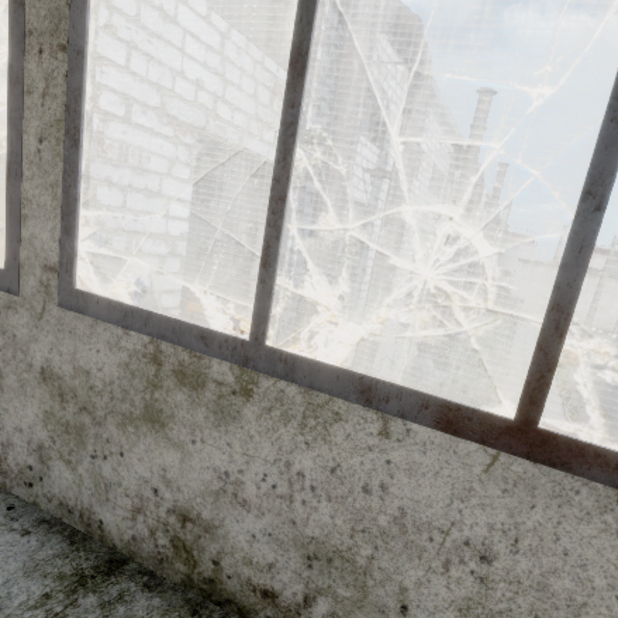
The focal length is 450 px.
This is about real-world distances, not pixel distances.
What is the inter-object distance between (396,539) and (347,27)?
8.49 meters

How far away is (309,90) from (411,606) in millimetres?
1338

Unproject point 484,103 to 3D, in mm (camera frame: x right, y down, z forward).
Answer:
(7489, -8547, 19243)

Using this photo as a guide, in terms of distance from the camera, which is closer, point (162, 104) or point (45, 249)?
point (45, 249)

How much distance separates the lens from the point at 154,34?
5.63m

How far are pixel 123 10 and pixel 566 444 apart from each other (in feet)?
19.8

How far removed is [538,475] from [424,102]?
1187 cm

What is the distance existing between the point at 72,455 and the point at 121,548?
37 cm

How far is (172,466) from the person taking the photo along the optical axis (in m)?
1.43

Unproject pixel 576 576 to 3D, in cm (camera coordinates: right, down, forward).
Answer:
(60, 60, 92)

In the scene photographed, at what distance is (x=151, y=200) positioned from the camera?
6074 millimetres

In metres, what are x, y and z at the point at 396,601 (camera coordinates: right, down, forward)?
(0.23, 0.78, 1.11)

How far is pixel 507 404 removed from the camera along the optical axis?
780 inches

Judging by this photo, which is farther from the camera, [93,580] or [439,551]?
[93,580]

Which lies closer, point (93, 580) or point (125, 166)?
point (93, 580)

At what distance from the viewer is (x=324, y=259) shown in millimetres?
8299

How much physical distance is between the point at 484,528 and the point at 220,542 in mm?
809

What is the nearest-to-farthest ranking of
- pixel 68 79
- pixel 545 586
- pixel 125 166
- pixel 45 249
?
pixel 545 586
pixel 68 79
pixel 45 249
pixel 125 166

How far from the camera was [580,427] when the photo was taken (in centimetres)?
1818

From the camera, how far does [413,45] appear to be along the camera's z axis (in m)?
9.72

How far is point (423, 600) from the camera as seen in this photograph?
3.55ft

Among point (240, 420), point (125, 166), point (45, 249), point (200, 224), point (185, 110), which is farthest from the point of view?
point (200, 224)

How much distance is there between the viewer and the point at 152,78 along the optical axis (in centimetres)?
573
